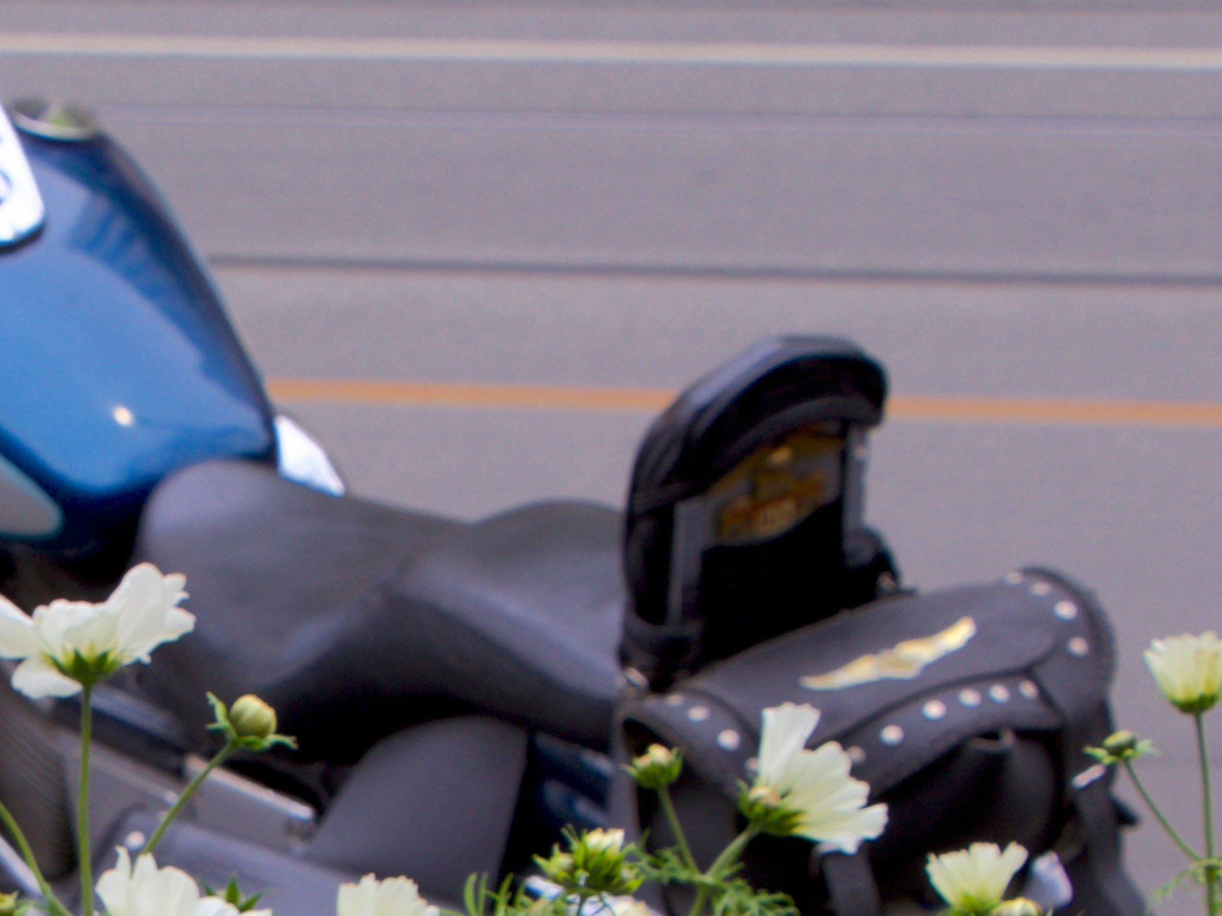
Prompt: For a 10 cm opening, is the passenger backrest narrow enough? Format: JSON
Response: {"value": false}

